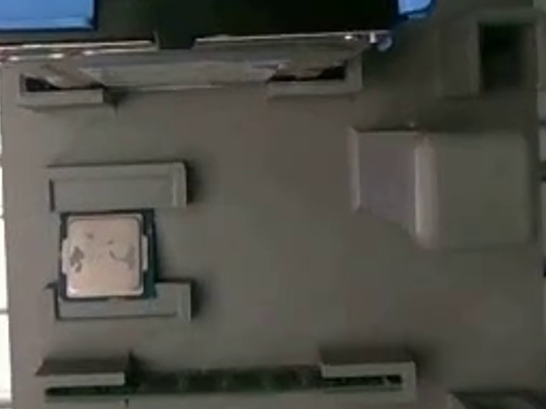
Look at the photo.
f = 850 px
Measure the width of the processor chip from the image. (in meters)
0.033 m.
